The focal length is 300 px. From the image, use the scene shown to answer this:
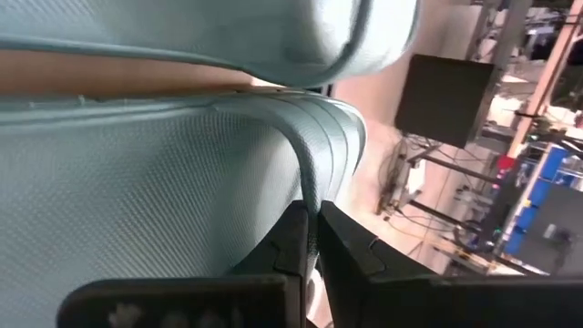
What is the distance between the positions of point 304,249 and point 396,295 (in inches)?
1.32

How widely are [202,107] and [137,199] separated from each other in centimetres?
4.1

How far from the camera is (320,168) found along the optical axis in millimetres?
105

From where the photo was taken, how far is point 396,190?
9.945 feet

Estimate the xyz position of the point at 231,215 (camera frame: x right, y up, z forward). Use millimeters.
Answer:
(-27, -25, 139)

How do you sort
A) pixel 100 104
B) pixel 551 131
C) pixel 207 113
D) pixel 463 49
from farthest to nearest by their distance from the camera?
pixel 463 49 → pixel 551 131 → pixel 207 113 → pixel 100 104

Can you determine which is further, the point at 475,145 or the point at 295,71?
the point at 475,145

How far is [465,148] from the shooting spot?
7.147 feet

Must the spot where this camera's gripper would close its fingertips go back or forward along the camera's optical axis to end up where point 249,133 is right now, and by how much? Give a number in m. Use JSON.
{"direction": "forward", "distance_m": 0.022}

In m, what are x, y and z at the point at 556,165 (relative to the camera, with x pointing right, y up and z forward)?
(2.293, -0.038, 2.528)

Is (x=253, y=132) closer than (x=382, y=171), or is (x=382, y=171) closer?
(x=253, y=132)

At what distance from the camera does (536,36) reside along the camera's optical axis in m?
2.47

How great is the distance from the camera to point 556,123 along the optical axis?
2.29 metres

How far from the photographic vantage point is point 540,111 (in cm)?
223.3

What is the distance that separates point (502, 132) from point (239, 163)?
2873 millimetres

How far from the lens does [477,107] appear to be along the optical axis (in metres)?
2.04

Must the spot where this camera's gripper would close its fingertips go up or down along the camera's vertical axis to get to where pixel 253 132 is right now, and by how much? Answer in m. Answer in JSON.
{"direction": "up", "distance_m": 0.031}

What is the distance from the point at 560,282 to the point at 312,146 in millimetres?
75

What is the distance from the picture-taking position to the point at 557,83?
2227 mm

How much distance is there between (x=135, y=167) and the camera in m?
0.10

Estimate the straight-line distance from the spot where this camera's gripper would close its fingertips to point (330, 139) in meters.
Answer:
0.03

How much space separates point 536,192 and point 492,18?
1.46 metres

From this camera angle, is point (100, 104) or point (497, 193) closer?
point (100, 104)

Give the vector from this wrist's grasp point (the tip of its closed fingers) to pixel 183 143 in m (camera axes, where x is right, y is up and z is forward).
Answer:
(-0.051, 0.025, 0.003)

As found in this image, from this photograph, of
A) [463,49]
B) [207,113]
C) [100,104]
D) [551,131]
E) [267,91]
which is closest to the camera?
[100,104]

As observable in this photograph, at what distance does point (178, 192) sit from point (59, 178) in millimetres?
39

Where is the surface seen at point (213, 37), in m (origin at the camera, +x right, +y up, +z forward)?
(-0.030, 0.048, 0.115)
